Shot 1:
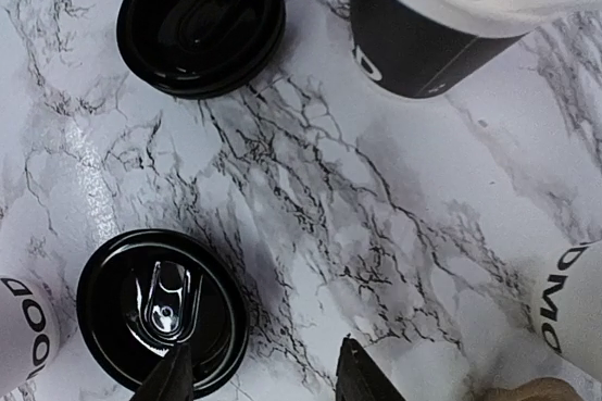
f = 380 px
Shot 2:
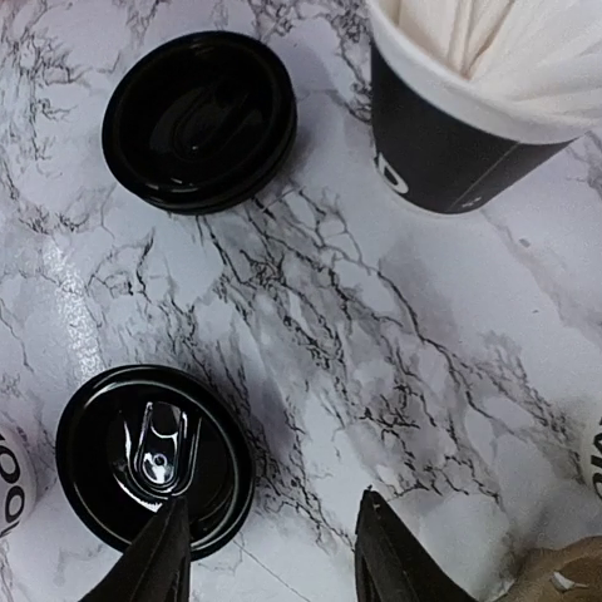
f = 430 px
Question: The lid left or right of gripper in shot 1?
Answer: left

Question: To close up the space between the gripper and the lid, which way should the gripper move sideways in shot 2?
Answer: left

